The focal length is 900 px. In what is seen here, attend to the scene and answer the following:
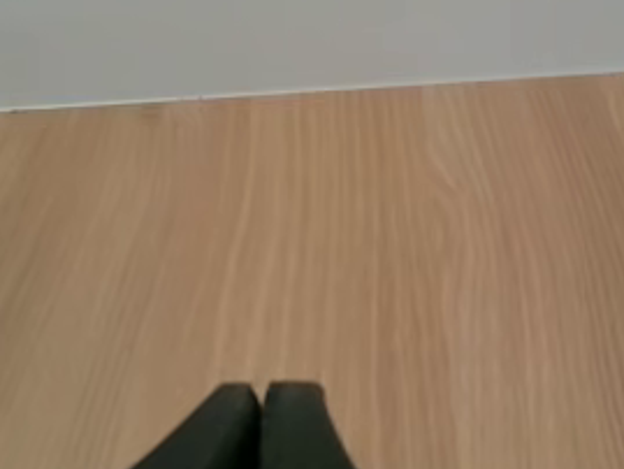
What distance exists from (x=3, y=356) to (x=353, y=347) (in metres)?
0.12

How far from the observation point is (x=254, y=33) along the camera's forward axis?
417 millimetres

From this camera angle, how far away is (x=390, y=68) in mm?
425

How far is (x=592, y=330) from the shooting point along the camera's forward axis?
0.29m

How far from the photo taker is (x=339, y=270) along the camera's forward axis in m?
0.33

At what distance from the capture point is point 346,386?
290mm

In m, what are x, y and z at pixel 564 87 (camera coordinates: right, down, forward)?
(0.120, -0.070, 0.416)

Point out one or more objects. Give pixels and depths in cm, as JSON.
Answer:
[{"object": "light-brown wooden table", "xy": [595, 279], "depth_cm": 31.4}]

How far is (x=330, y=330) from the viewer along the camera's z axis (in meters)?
0.31

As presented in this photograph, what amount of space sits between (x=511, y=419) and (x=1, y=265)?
0.668 ft

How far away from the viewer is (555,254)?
1.073ft

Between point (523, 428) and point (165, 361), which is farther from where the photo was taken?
point (165, 361)

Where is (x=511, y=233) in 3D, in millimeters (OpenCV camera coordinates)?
(76, -1, 339)

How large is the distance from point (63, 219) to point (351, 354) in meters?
0.14

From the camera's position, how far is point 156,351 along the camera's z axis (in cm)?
31.2

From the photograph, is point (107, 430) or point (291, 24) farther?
point (291, 24)

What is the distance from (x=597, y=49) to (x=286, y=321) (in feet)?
0.69
